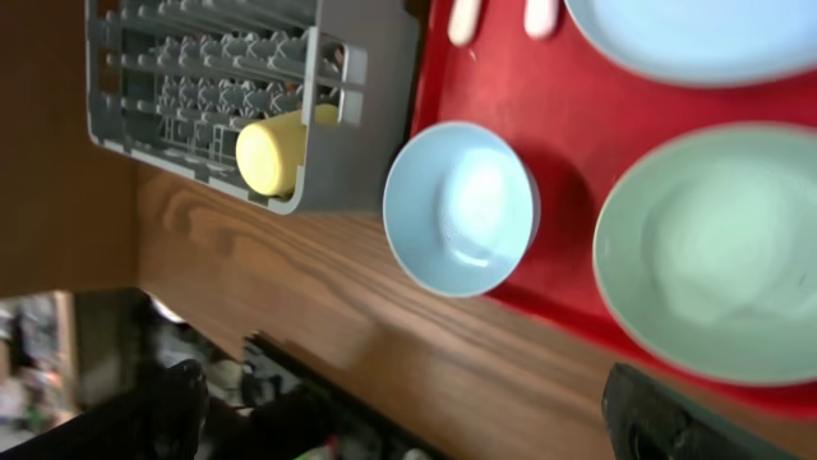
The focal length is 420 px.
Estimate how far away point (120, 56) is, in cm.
58.4
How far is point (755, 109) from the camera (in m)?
0.219
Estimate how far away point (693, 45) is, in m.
0.231
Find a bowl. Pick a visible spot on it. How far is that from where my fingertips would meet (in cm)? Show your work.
Where the fingertips would meet: at (403, 381), depth ≈ 9.5 cm
Bowl: at (705, 242), depth ≈ 23.5 cm
Forward = object depth − fingertip depth = 23.5 − 9.5 = 14.0 cm
Right of the fingertips ≈ 17.2 cm
Down from the fingertips ≈ -2.7 cm
Straight-line distance = √(forward² + right² + down²) = √(14.0² + 17.2² + (-2.7)²) = 22.3 cm
